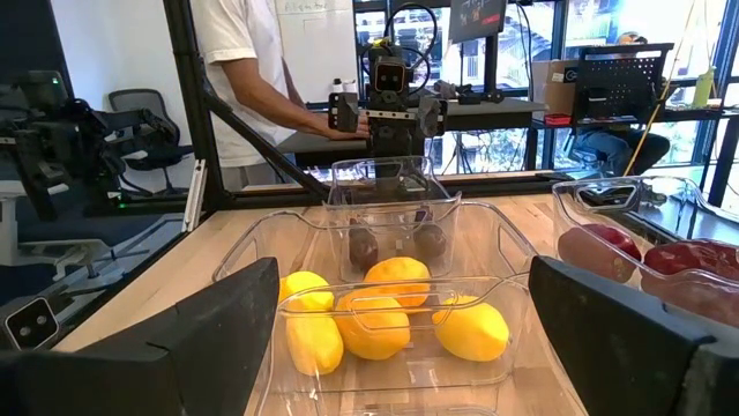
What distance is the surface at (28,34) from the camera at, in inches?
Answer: 73.8 inches
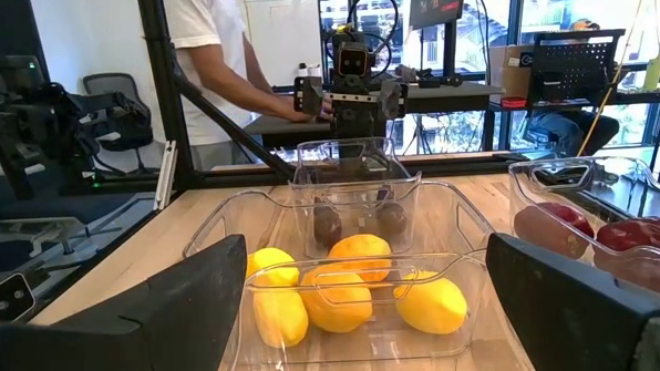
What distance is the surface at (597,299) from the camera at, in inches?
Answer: 2.6 inches
